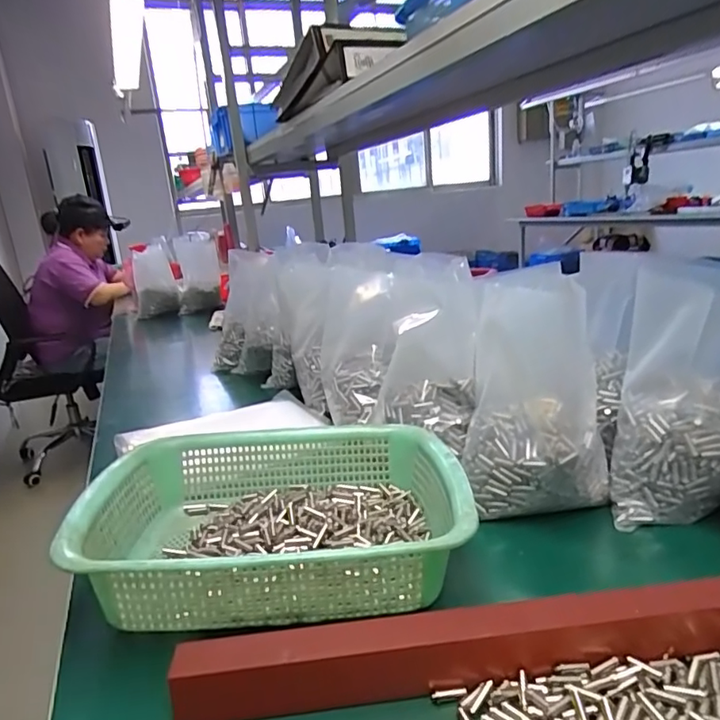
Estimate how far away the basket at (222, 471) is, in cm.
45.7
